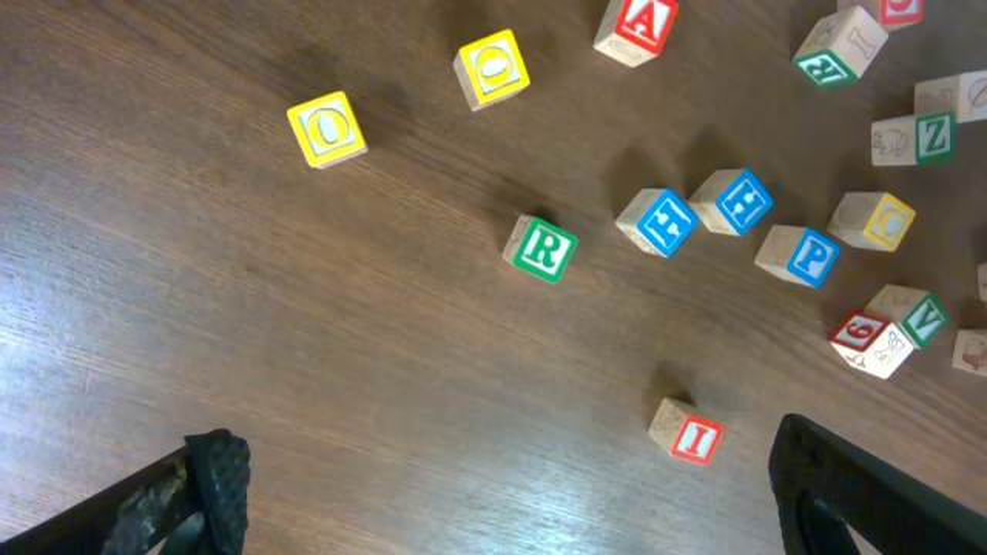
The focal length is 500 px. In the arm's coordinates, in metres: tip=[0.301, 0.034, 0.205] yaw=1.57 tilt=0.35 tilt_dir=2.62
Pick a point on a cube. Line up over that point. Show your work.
Cube: pixel (488, 63)
Going straight down, the gripper lands at: (428, 280)
Gap right in the picture: about 0.030 m
Gap up in the picture: about 0.120 m
Picture right, in the arm's axes = (cos(yaw), sin(yaw)) = (cos(1.57), sin(1.57)) = (0.001, 1.000)
Picture up, in the arm's axes = (-sin(yaw), cos(yaw)) = (-1.000, 0.001)
Move = gap right * picture right + gap up * picture up = 0.030 * (0.001, 1.000) + 0.120 * (-1.000, 0.001) = (-0.120, 0.030) m
New position = tip + move = (0.301, 0.034) + (-0.120, 0.030) = (0.181, 0.064) m
Distance to move = sqrt((-0.120)^2 + 0.030^2) = 0.124 m
Lined up to begin with (within 0.02 m)? 0.124 >= 0.02, so no
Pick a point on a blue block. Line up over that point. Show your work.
Blue block: pixel (670, 221)
Going straight down, the gripper lands at: (428, 280)
Gap right in the picture: about 0.141 m
Gap up in the picture: about 0.037 m
Picture right, in the arm's axes = (cos(yaw), sin(yaw)) = (cos(1.57), sin(1.57)) = (0.001, 1.000)
Picture up, in the arm's axes = (-sin(yaw), cos(yaw)) = (-1.000, 0.001)
Move = gap right * picture right + gap up * picture up = 0.141 * (0.001, 1.000) + 0.037 * (-1.000, 0.001) = (-0.037, 0.141) m
New position = tip + move = (0.301, 0.034) + (-0.037, 0.141) = (0.264, 0.175) m
Distance to move = sqrt((-0.037)^2 + 0.141^2) = 0.146 m
Lined up to begin with (within 0.02 m)? 0.146 >= 0.02, so no
